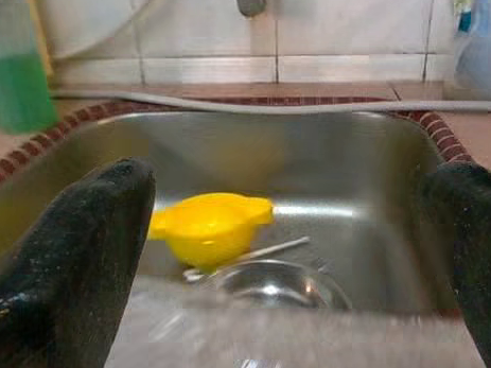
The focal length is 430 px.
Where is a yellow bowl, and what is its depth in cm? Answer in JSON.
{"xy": [211, 224], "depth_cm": 46.7}
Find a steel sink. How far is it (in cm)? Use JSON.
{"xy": [355, 150], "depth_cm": 50.8}
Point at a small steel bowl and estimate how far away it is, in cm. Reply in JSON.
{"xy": [278, 286], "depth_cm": 43.9}
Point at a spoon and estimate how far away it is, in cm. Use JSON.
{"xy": [282, 246], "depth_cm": 49.8}
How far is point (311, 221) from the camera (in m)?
0.537
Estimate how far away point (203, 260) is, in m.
0.456
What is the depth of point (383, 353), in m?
0.167
